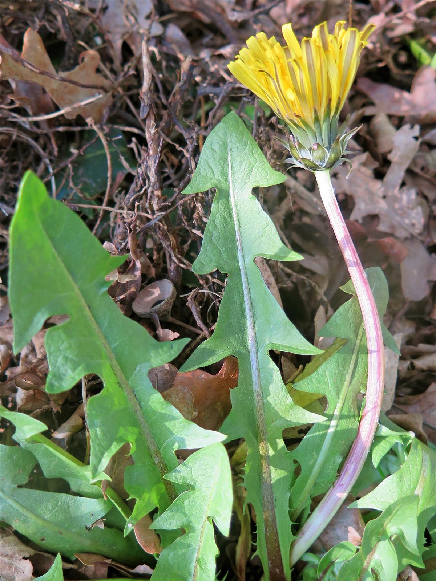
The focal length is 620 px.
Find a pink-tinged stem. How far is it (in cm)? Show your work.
Pixel: (372, 380)
Edge pixels: (293, 563), (328, 174)
Apparent span = sqrt((328 - 293)^2 + (563 - 174)^2) = 391 px
Physical span: about 9.7 cm
Depth = focal length * physical span / apparent span = 620 * 9.7 / 391 = 15.4 cm
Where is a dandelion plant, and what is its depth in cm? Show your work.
Pixel: (318, 151)
Edge pixels: (289, 25), (306, 549)
Apparent span = sqrt((306 - 289)^2 + (549 - 25)^2) = 524 px
Physical span: about 12.7 cm
Depth = focal length * physical span / apparent span = 620 * 12.7 / 524 = 15.0 cm
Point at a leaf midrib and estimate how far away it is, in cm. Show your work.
Pixel: (258, 391)
Edge pixels: (227, 140), (283, 576)
Apparent span = sqrt((283 - 227)^2 + (576 - 140)^2) = 440 px
Physical span: about 11.1 cm
Depth = focal length * physical span / apparent span = 620 * 11.1 / 440 = 15.6 cm
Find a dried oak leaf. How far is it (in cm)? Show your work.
Pixel: (380, 197)
Edge pixels: (339, 166), (420, 232)
Apparent span = sqrt((420 - 339)^2 + (232 - 166)^2) = 104 px
Physical span: about 3.6 cm
Depth = focal length * physical span / apparent span = 620 * 3.6 / 104 = 21.5 cm
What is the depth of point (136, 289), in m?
0.171
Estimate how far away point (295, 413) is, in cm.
15.3
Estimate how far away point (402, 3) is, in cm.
22.4
